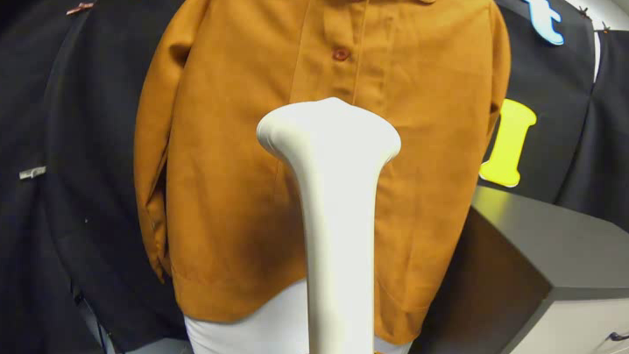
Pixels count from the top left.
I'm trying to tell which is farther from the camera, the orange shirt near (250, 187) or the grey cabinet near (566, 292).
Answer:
The orange shirt
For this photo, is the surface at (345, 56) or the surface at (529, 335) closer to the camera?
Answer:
The surface at (529, 335)
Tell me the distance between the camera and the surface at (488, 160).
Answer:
737mm
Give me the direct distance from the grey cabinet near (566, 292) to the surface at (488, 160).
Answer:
694mm
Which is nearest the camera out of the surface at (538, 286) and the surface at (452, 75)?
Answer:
The surface at (538, 286)
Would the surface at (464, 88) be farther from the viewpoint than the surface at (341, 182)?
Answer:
Yes
